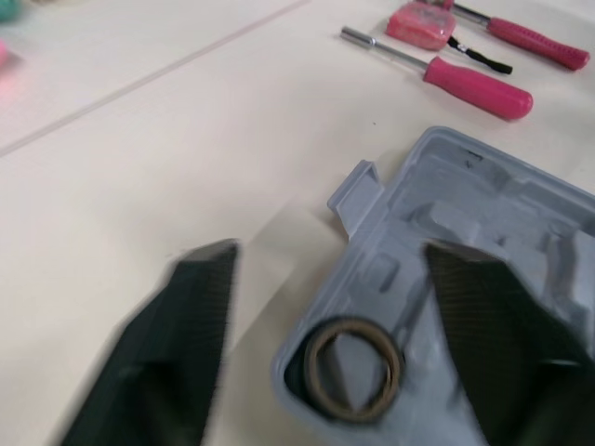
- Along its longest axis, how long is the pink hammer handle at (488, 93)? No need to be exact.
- 9 centimetres
